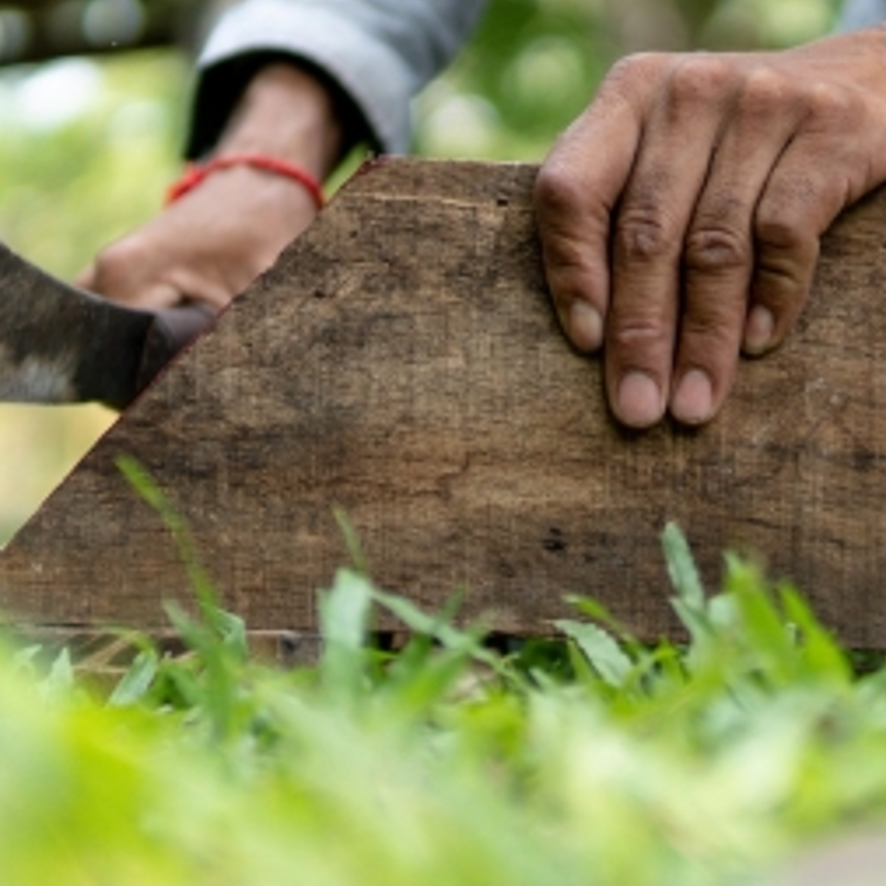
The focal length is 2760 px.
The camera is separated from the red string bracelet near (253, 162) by 107 cm.
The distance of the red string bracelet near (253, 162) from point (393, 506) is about 29 cm.
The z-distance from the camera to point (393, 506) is 81 cm.
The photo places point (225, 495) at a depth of 80 cm.
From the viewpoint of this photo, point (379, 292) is 81 cm away.
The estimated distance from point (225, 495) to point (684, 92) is 18 cm.
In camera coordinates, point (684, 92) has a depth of 80 cm.
